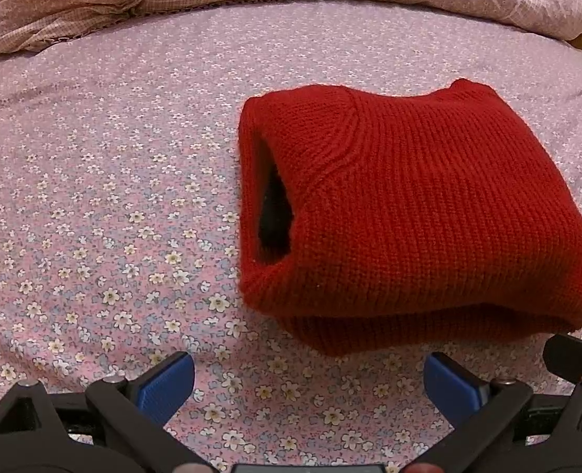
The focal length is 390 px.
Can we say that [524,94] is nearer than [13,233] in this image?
No

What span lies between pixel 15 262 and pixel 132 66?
32.4 centimetres

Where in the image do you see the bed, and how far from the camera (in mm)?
[48,189], 289 mm

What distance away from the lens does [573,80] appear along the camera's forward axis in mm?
529

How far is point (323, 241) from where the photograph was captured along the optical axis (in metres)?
0.15

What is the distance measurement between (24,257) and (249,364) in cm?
18.6

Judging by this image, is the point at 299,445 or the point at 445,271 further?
the point at 299,445

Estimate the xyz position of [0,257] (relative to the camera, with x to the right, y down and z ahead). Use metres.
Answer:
(-0.222, 0.011, 0.239)

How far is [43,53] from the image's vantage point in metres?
0.51

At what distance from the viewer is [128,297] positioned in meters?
0.23

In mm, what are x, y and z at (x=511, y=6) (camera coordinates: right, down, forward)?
(463, -513, 643)

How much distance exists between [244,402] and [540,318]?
0.18 m

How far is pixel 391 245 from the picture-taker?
16.0cm

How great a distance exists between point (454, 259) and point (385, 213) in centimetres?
3.6

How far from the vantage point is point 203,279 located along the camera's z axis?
239mm

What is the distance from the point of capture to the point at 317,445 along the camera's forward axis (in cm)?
18.0

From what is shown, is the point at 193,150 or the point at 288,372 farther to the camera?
the point at 193,150

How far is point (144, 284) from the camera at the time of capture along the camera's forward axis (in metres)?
0.23
